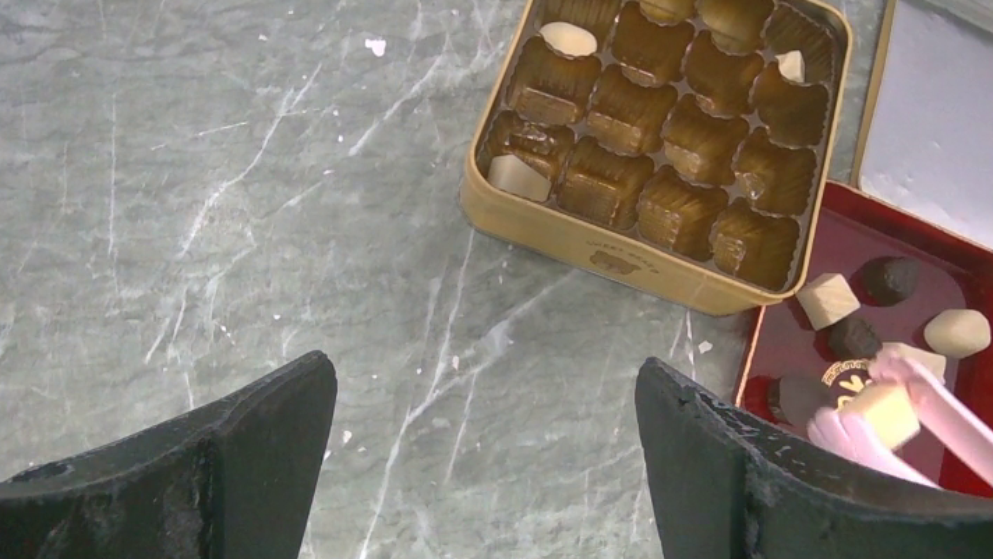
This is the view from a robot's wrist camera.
If the gripper moved right, as seen from its wrist camera, would that carry it toward the silver tin lid? Answer: Yes.
If you stood in front of the camera looking at it, would the silver tin lid be on your right? Answer: No.
Should the camera swing right or left to bring the red tray @ (992, 269) toward the centre of the view? Answer: Right.
